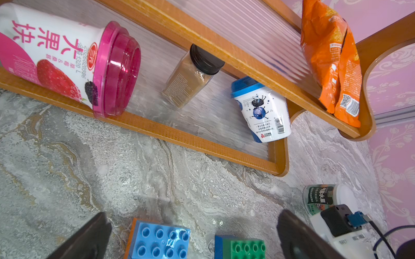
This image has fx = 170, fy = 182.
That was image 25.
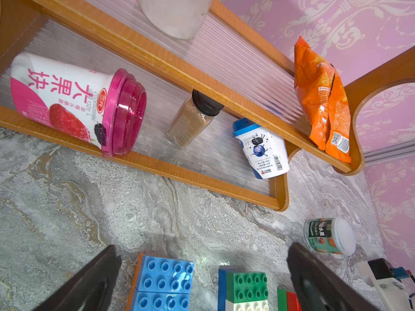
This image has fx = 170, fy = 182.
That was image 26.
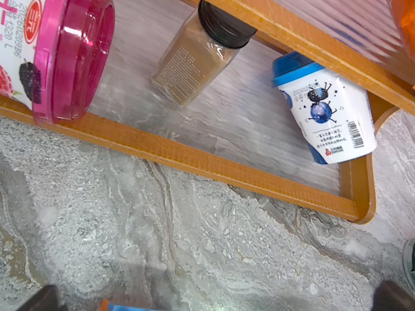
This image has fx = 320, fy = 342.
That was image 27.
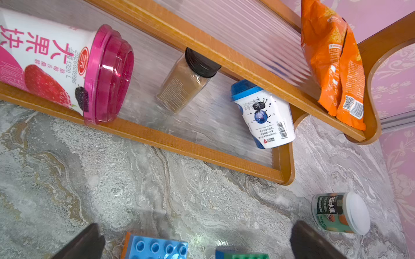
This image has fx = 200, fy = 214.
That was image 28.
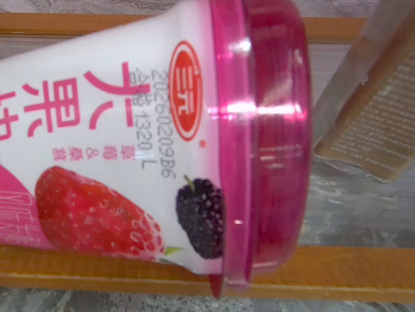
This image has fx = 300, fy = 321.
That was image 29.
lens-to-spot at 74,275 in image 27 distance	0.243 meters
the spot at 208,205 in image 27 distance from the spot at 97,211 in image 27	0.098 meters
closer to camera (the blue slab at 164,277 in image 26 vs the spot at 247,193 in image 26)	the blue slab at 164,277 in image 26
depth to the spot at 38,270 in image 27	0.233 meters
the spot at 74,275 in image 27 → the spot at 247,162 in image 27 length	0.178 meters
